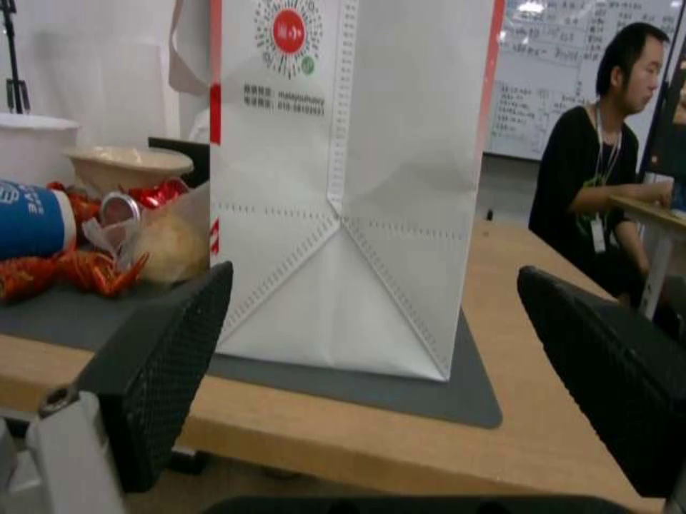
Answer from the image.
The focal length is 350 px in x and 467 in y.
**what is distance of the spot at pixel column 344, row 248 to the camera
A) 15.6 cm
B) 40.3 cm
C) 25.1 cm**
C

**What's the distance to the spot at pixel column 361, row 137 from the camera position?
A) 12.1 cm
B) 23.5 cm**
B

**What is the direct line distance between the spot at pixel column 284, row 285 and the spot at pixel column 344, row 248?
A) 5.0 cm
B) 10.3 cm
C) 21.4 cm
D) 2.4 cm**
A

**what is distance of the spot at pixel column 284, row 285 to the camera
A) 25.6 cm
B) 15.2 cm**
A

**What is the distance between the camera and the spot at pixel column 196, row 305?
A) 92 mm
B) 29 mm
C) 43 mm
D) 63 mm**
A

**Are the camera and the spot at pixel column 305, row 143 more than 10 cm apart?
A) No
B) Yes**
B

